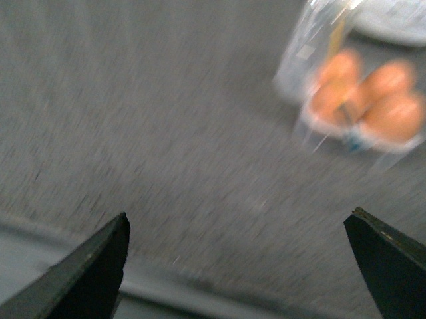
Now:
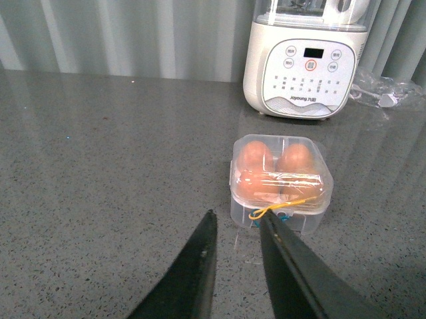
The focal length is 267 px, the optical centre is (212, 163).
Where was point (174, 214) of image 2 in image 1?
[230, 121]
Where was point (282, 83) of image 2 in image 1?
out of view
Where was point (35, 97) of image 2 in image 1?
out of view
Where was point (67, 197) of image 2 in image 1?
[120, 82]
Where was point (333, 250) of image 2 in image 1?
[402, 197]
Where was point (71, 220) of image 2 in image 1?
[123, 105]
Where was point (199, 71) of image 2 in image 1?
out of view
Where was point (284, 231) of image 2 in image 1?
on the gripper
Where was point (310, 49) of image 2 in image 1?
out of view
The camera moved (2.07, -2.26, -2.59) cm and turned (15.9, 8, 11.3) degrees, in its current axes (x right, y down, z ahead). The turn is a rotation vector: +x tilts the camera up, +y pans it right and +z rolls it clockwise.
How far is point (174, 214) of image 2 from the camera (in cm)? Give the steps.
Match in image 1: (230, 121)
Lens distortion: small
Corrected for the turn = (230, 121) rotated by (-15.9, -8, -11.3) degrees = (191, 196)
Disparity in y = 196 - 214 = -18 px
Pixels from centre = 196 - 163 = 33 px
Depth = (focal length * move down - pixels from centre * move ahead) / disparity = (267 * (-2.26) - 33 * (-2.59)) / (-18) = (-603.42 - (-85.47)) / (-18) = -517.95 / (-18) = 28.8 cm
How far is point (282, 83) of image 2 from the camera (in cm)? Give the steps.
Match in image 1: out of view, so can't triangulate
Depth by eye ≈ 45.9 cm
